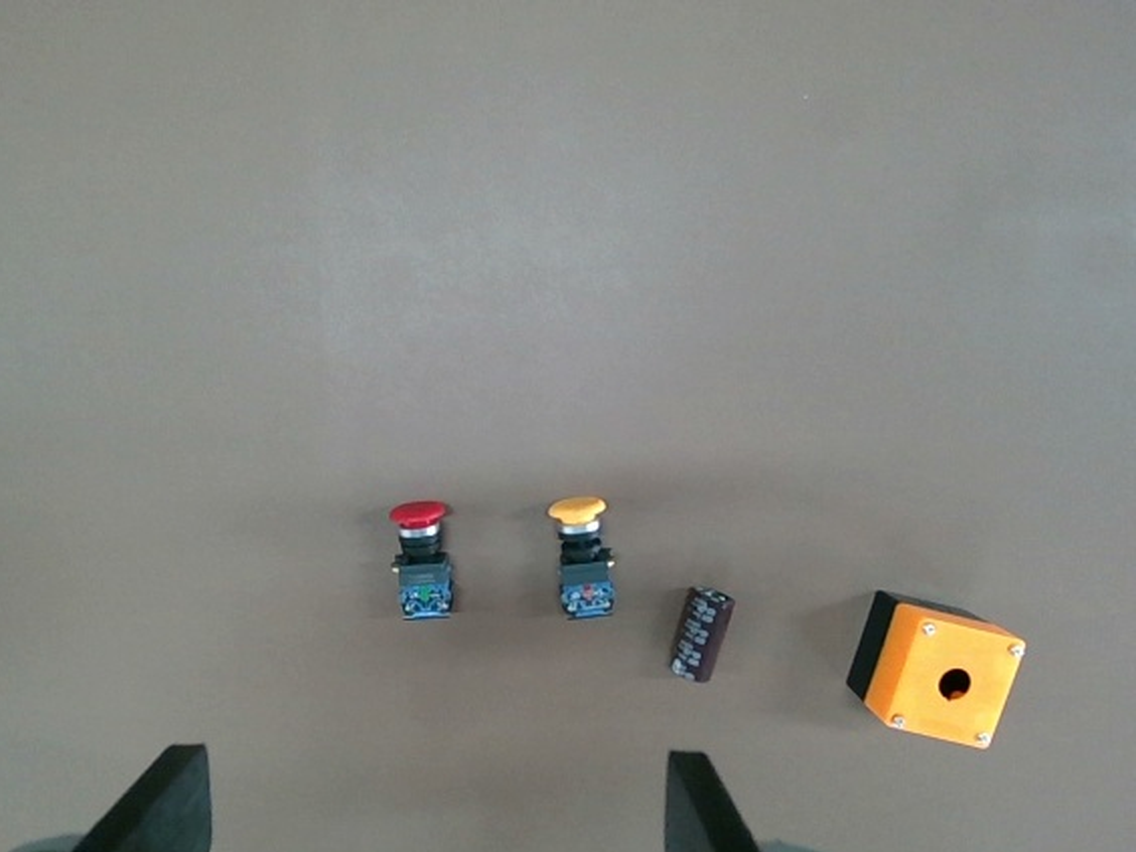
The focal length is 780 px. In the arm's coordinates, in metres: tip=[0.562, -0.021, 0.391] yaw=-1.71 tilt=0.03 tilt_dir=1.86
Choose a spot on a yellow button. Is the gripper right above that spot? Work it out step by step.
Yellow button: pixel (575, 512)
Where the gripper would land: (493, 498)
Error right in the picture ~ 0.054 m
Error up in the picture ~ -0.006 m
Picture right, in the arm's axes = (cos(yaw), sin(yaw)) = (cos(-1.71), sin(-1.71)) = (-0.139, -0.990)
Picture up, in the arm's axes = (-sin(yaw), cos(yaw)) = (0.990, -0.139)
Move = error right * picture right + error up * picture up = 0.054 * (-0.139, -0.990) + (-0.006) * (0.990, -0.139) = (-0.013, -0.053) m
New position = tip + move = (0.562, -0.021) + (-0.013, -0.053) = (0.549, -0.074) m
Distance to move = sqrt((-0.013)**2 + (-0.053)**2) = 0.055 m
Lined up (within 0.02 m)? 0.055 >= 0.02, so no
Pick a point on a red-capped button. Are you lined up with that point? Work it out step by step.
Red-capped button: pixel (417, 514)
Where the gripper would land: (493, 498)
Error right in the picture ~ -0.051 m
Error up in the picture ~ -0.007 m
Picture right, in the arm's axes = (cos(yaw), sin(yaw)) = (cos(-1.71), sin(-1.71)) = (-0.139, -0.990)
Picture up, in the arm's axes = (-sin(yaw), cos(yaw)) = (0.990, -0.139)
Move = error right * picture right + error up * picture up = -0.051 * (-0.139, -0.990) + (-0.007) * (0.990, -0.139) = (0.000, 0.051) m
New position = tip + move = (0.562, -0.021) + (0.000, 0.051) = (0.562, 0.030) m
Distance to move = sqrt(0.000**2 + 0.051**2) = 0.051 m
Lined up (within 0.02 m)? 0.051 >= 0.02, so no
